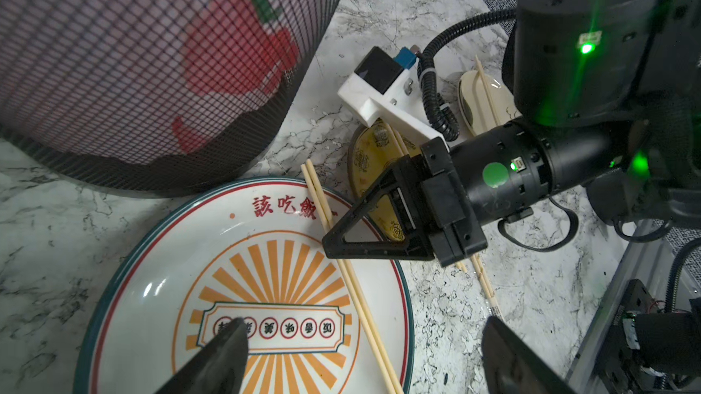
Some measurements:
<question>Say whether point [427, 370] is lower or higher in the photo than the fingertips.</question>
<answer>lower</answer>
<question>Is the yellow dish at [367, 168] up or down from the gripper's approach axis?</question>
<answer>down</answer>
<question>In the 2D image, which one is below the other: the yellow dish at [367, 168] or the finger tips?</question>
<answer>the finger tips</answer>
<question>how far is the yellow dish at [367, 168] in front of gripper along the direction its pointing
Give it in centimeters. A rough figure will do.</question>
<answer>18</answer>
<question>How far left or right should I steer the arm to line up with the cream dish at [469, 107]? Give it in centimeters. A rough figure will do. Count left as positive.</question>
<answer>-16</answer>
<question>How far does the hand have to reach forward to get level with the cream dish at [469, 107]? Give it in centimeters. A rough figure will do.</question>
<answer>34</answer>
